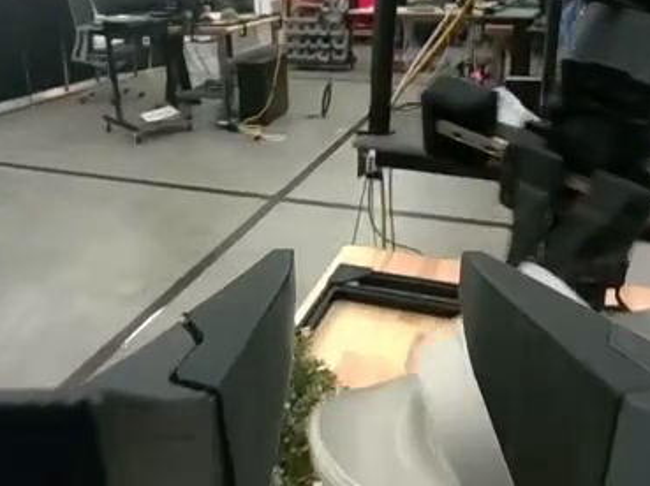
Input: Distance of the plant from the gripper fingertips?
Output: 0.410 m
